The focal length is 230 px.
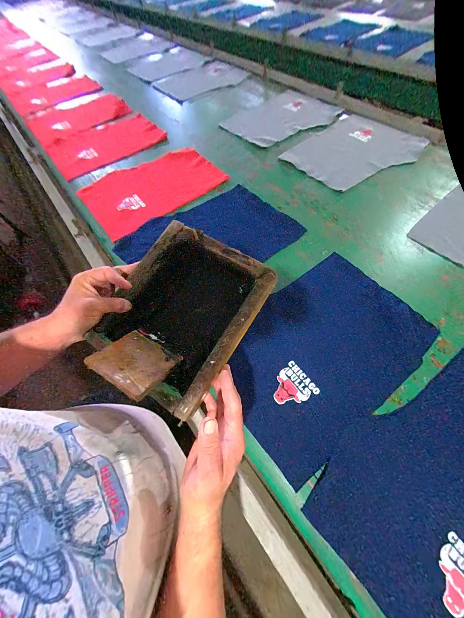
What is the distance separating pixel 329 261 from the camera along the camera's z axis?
2.014 feet

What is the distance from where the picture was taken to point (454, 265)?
0.586 meters

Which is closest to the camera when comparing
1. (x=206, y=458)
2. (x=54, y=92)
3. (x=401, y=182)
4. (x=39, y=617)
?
(x=39, y=617)

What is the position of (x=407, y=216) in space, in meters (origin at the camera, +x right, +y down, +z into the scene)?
(0.518, -0.274, 0.662)

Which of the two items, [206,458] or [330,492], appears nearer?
[206,458]

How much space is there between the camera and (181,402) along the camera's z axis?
33.6 centimetres

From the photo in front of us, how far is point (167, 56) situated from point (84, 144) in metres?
0.707

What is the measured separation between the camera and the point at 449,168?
0.738 m

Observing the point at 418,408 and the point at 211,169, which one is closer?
the point at 418,408

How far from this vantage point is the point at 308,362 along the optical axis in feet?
1.669

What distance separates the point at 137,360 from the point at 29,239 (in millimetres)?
1997

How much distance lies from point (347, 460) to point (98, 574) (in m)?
0.393

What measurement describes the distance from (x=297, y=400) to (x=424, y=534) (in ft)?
0.869

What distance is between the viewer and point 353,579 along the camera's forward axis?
363 millimetres

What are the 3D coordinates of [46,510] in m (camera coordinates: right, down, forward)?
(-0.174, 0.190, 0.221)

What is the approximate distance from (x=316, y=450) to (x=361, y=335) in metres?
0.265

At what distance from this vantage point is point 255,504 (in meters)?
0.411

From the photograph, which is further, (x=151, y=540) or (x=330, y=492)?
(x=330, y=492)

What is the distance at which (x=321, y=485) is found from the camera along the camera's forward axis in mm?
411

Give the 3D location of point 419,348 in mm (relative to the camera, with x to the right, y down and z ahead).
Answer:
(415, 86, 506)

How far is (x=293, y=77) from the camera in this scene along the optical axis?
117.7 centimetres

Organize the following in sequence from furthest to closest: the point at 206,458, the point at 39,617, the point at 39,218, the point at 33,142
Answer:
1. the point at 39,218
2. the point at 33,142
3. the point at 206,458
4. the point at 39,617

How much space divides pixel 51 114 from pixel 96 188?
64.6cm
